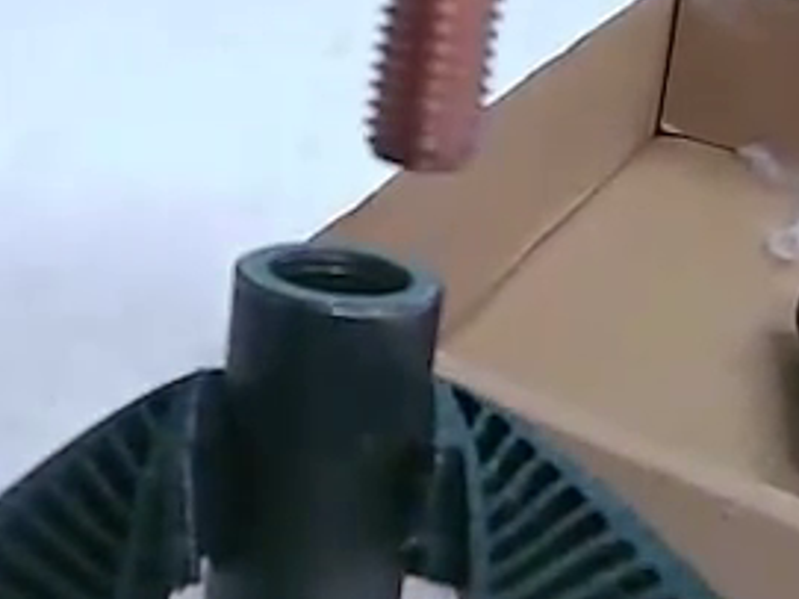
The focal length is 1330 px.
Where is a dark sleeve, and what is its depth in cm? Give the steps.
Location: (313, 455)
Edge pixels: (198, 444), (429, 477)
Span in pixels = sqrt((429 - 198)**2 + (477 - 444)**2) = 233 px
Real span ~ 2.2 cm
Depth = focal length * real span / span in pixels = 1330 * 2.2 / 233 = 12.6 cm
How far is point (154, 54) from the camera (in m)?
0.370
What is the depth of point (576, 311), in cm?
25.5
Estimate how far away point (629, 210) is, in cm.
28.5
